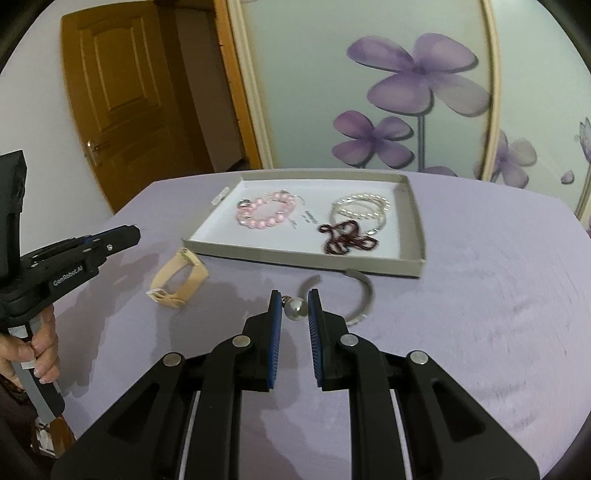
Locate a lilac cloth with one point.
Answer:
(498, 295)

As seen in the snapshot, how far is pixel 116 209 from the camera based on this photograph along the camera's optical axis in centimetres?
106.5

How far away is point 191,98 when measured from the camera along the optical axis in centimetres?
150.5

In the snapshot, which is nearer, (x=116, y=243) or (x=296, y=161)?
(x=116, y=243)

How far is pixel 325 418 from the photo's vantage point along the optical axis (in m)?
0.13

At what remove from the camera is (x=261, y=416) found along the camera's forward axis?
134 mm

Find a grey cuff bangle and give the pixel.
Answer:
(368, 292)

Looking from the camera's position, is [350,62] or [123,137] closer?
[350,62]

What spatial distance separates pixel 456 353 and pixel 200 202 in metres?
0.45

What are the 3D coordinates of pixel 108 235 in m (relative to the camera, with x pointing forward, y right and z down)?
(0.141, -0.154, -0.003)

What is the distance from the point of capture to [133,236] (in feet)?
0.55

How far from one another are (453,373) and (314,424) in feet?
0.39

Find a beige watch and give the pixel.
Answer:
(179,282)

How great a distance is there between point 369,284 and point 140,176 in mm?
1544

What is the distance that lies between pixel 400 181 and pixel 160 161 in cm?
158.0

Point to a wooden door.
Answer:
(122, 96)

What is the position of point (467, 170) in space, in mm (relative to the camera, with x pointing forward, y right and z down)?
(606, 606, -242)

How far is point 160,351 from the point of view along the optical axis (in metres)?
0.18

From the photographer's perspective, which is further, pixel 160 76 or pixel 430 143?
pixel 160 76

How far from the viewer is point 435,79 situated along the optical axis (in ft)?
1.49

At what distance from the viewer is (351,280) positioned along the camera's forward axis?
0.22 metres
